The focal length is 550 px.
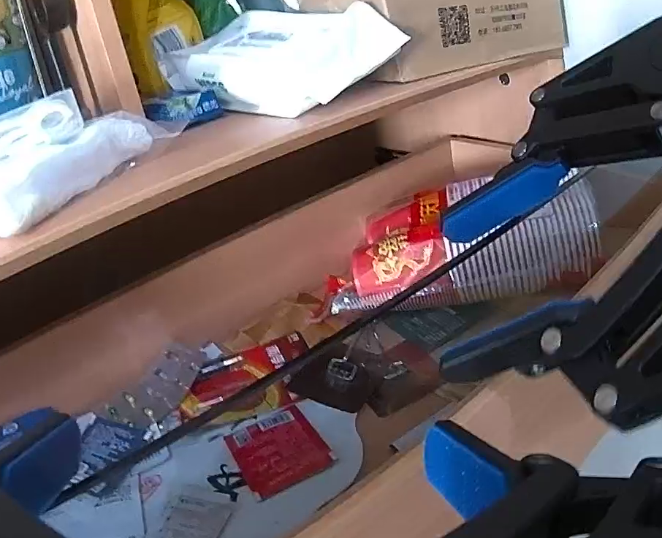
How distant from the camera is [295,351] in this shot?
0.458m

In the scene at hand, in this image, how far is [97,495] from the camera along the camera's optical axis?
0.353 meters

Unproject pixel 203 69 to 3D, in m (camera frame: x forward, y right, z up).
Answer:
(0.380, -0.092, 0.152)

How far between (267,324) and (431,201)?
0.186 metres

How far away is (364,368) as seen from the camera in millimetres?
419

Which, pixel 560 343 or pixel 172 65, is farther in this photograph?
pixel 172 65

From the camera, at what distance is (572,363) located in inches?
5.25

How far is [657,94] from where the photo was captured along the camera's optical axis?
14.5cm

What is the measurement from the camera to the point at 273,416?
0.396 metres

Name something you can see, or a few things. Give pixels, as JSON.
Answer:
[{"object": "wooden drawer", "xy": [380, 511]}, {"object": "counter", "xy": [123, 218]}]

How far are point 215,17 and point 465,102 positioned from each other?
0.972ft

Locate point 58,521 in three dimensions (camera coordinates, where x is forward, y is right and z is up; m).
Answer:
(0.338, -0.201, -0.191)

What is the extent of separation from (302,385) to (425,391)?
0.096 meters

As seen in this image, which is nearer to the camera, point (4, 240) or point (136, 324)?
point (4, 240)

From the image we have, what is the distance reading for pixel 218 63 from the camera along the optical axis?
364 mm

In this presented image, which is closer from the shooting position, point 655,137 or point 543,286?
point 655,137

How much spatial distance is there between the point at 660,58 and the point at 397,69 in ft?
0.827

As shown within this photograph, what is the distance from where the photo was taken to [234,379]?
439 mm
